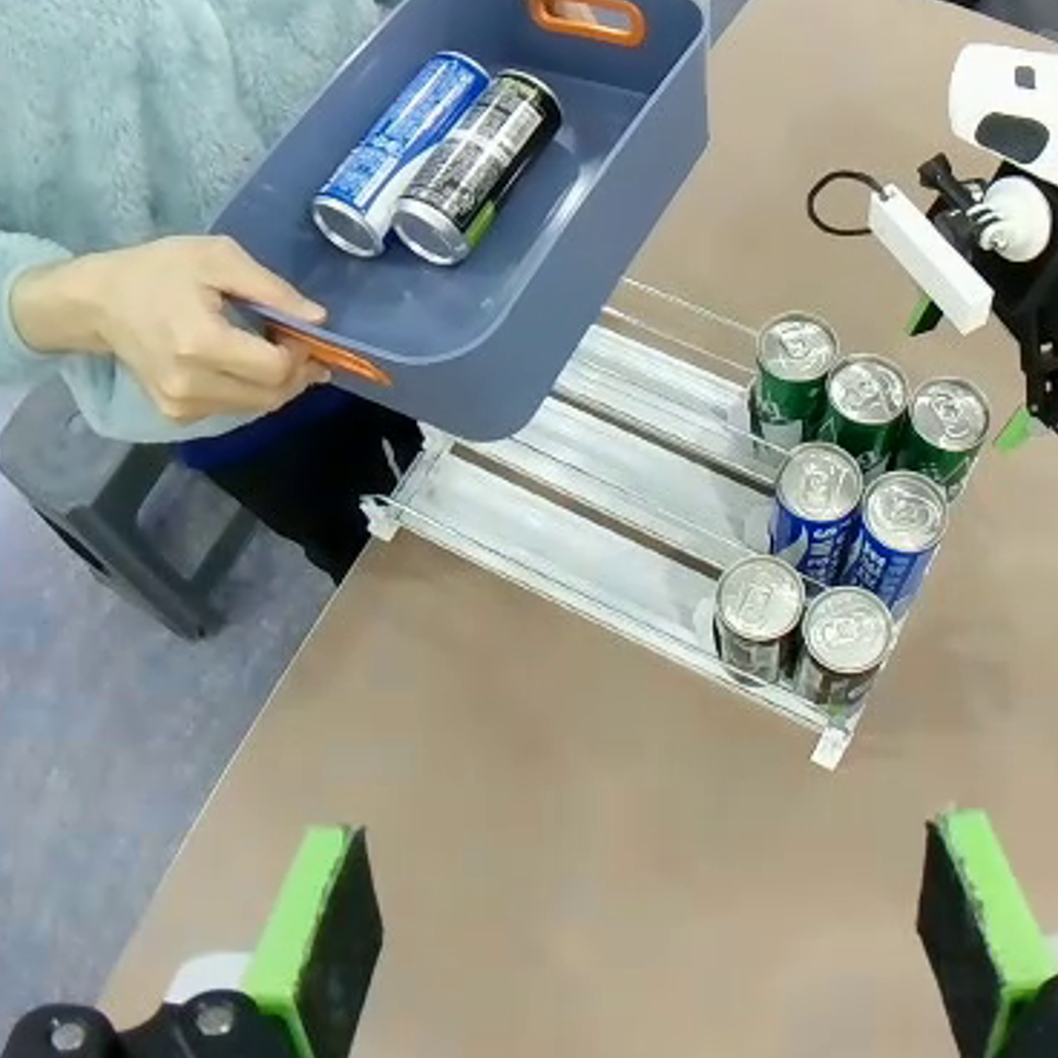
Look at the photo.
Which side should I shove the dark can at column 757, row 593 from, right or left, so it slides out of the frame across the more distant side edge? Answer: Right.
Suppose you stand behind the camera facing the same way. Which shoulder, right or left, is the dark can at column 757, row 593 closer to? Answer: Right.
